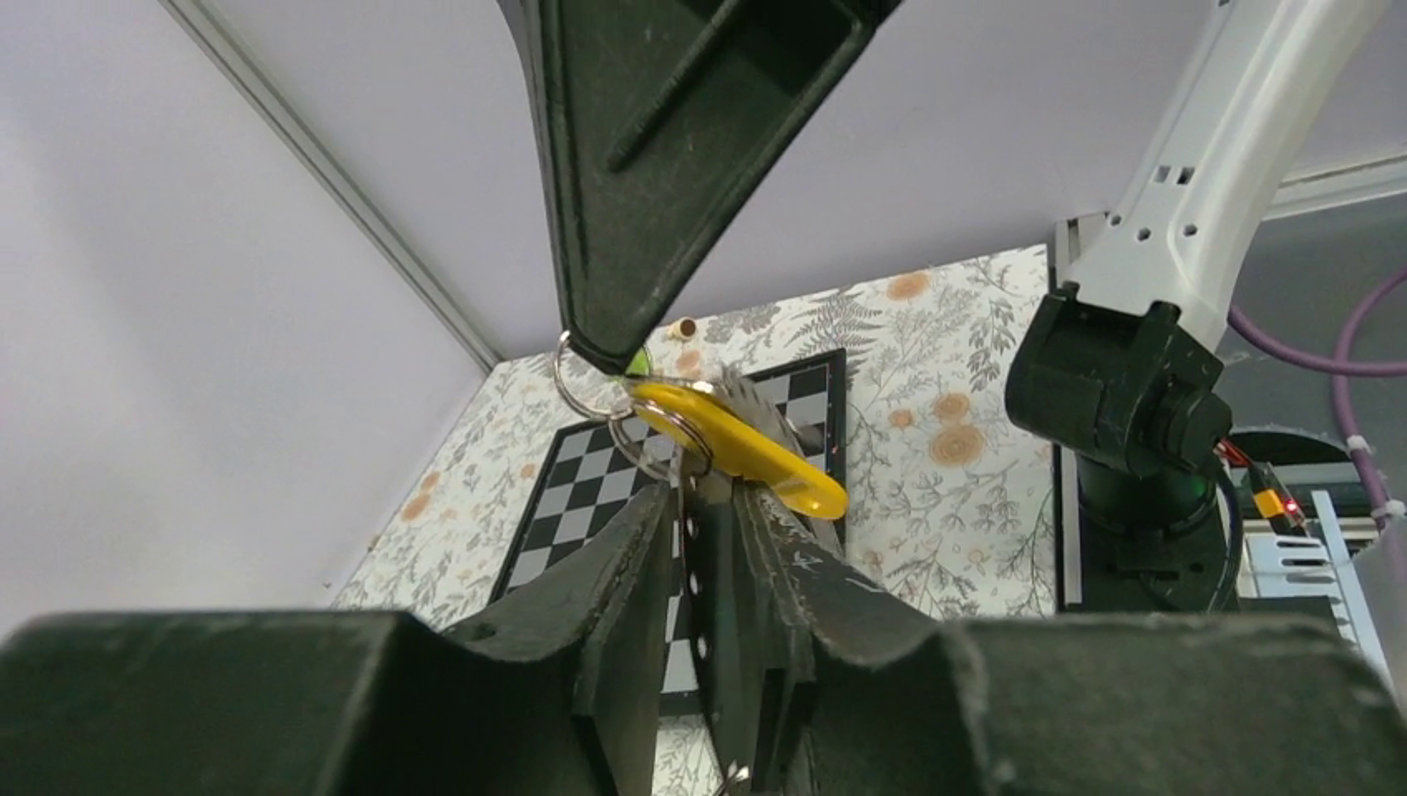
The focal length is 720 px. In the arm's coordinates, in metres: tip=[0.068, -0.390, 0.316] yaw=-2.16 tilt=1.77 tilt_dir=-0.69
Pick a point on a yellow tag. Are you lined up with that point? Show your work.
Yellow tag: at (749, 456)
Spot straight below the gripper: (696, 495)
Gap right in the picture ≈ 0.013 m
Gap up in the picture ≈ 0.004 m
Picture right, in the arm's axes = (cos(yaw), sin(yaw)) = (cos(-2.16), sin(-2.16)) = (-0.556, -0.831)
Picture up, in the arm's axes = (-sin(yaw), cos(yaw)) = (0.831, -0.556)
Move = gap right × picture right + gap up × picture up = 0.013 × (-0.556, -0.831) + 0.004 × (0.831, -0.556) = (-0.004, -0.013) m
Goal = tip + move = (0.068, -0.390) + (-0.004, -0.013) = (0.064, -0.403) m
Length of the move = √((-0.004)² + (-0.013)²) = 0.014 m
Lined up (within 0.02 m)? 0.014 < 0.02, so yes
